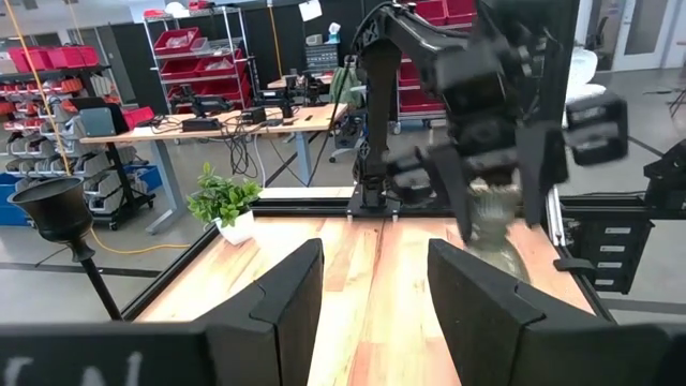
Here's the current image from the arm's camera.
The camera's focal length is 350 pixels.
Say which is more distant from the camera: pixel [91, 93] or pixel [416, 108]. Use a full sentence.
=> Given pixel [91, 93] and pixel [416, 108], the farther one from the lens is pixel [416, 108].
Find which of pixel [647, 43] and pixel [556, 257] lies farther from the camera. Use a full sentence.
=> Depth comparison of pixel [647, 43] and pixel [556, 257]: the farther is pixel [647, 43].
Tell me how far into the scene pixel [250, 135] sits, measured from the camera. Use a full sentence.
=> Along the camera's viewing axis, pixel [250, 135] is 2.30 m out.
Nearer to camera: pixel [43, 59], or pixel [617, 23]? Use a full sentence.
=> Between pixel [43, 59] and pixel [617, 23], the one more in the foreground is pixel [43, 59].
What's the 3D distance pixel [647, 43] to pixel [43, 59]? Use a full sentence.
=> distance from pixel [647, 43] to pixel [43, 59] is roughly 6.76 m
